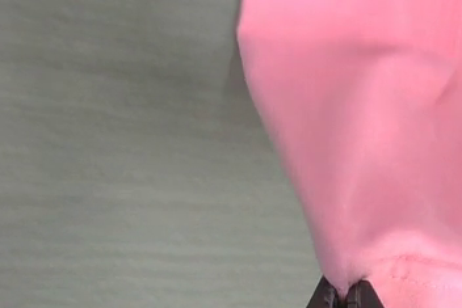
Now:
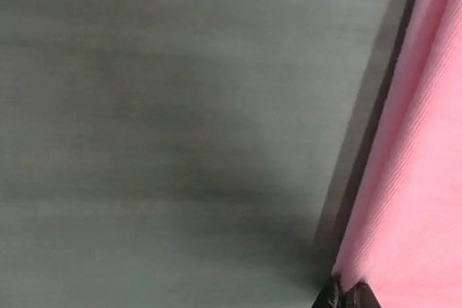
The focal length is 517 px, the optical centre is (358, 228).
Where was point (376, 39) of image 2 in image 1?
out of view
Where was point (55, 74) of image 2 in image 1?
out of view
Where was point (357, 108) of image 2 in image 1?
out of view
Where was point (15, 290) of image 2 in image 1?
out of view
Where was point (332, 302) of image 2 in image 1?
on the gripper
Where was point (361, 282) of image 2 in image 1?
on the gripper
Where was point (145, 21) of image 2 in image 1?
out of view
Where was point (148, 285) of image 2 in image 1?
out of view
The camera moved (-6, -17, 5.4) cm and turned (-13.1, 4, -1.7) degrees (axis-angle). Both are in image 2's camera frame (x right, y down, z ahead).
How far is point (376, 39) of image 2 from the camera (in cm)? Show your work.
Match in image 1: out of view, so can't triangulate
Depth by eye ≈ 11.2 cm
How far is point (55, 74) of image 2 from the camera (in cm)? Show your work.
Match in image 1: out of view, so can't triangulate
Depth by eye ≈ 9.2 cm
